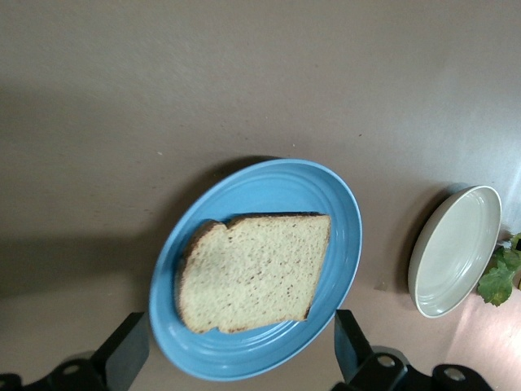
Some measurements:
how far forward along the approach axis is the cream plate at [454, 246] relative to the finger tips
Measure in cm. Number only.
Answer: 29.8
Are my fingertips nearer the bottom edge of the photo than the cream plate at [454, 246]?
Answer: yes
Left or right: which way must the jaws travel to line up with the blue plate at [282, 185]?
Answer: right
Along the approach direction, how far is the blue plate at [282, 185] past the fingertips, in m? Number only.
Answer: 0.101
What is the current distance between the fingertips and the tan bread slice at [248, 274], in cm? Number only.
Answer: 9.2
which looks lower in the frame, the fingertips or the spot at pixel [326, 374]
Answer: the spot at pixel [326, 374]
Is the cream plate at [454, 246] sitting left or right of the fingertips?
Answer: right
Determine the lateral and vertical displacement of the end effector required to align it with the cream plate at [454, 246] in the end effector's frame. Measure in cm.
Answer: 29.3 right, 3.4 down
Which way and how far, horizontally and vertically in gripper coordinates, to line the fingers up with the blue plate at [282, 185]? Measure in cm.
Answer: 2.6 right, 6.5 up
